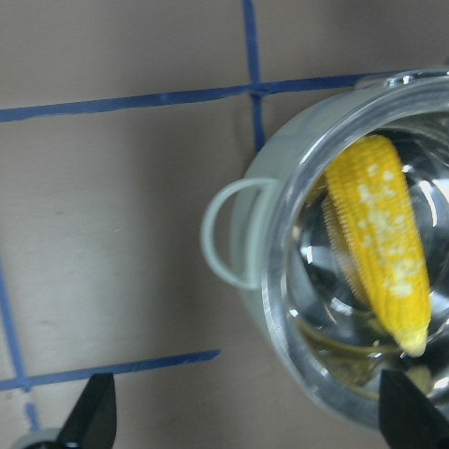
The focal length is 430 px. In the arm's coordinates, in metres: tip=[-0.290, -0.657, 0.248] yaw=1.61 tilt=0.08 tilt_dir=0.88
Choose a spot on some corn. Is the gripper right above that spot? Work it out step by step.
Corn: at (367, 184)
Going straight down, the gripper lands at: (207, 244)
Gap right in the image ≈ 0.120 m
Gap up in the image ≈ 0.059 m
Image right, in the arm's axes = (cos(yaw), sin(yaw)) = (cos(1.61), sin(1.61)) = (-0.039, 0.999)
Image up, in the arm's axes = (-sin(yaw), cos(yaw)) = (-0.999, -0.039)
Move = gap right × image right + gap up × image up = 0.120 × (-0.039, 0.999) + 0.059 × (-0.999, -0.039) = (-0.064, 0.118) m
Goal = tip + move = (-0.290, -0.657) + (-0.064, 0.118) = (-0.354, -0.539) m
Distance to move = √((-0.064)² + 0.118²) = 0.134 m
Lined up (within 0.02 m)? 0.134 ≥ 0.02, so no
